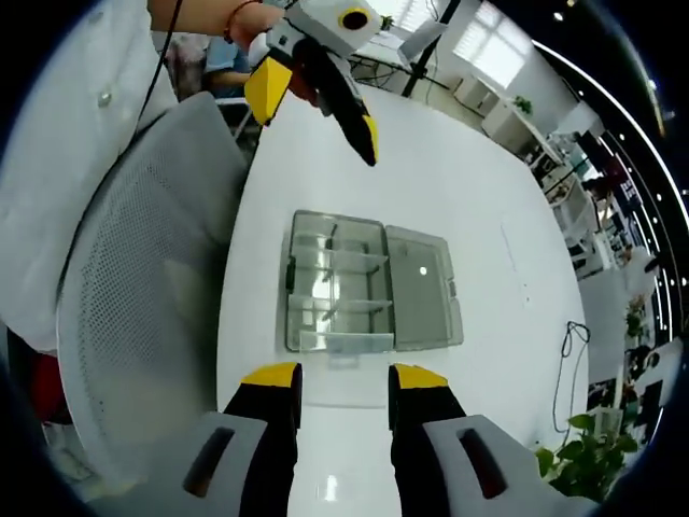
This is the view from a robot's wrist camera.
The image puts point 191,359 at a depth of 20 cm.
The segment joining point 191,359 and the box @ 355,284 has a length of 23 cm.
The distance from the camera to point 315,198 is 33 cm.
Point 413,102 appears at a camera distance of 63 cm.
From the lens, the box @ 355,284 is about 29 cm away.
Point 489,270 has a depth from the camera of 39 cm.
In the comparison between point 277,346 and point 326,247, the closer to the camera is point 277,346.
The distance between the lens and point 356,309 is 27 cm.
